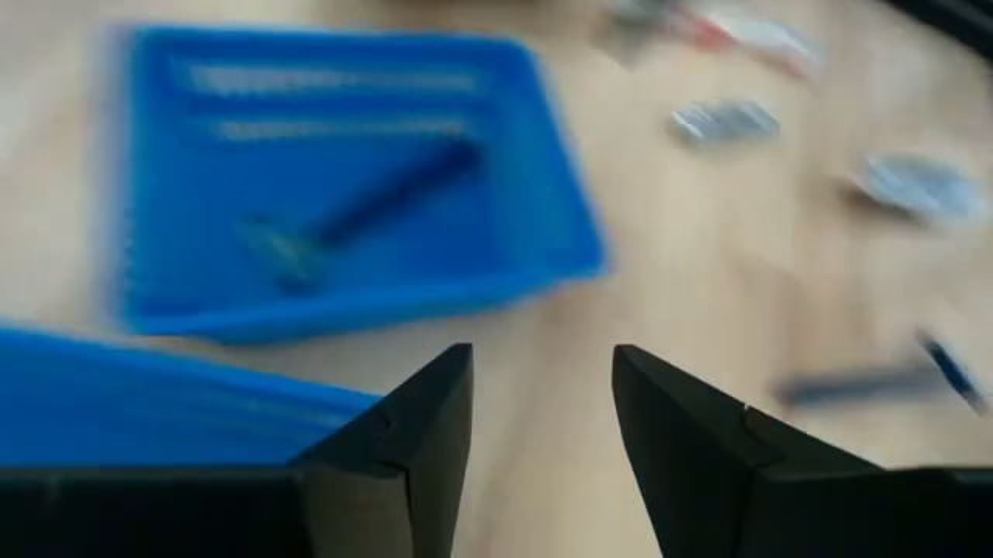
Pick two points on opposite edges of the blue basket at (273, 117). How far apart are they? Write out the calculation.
Actual size ≈ 15.1 cm
Edge pixels: (123, 185), (579, 185)
Size in the image = 579 − 123 = 456 px
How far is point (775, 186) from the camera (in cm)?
31.7
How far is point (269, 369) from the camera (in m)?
0.19
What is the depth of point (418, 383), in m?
0.09
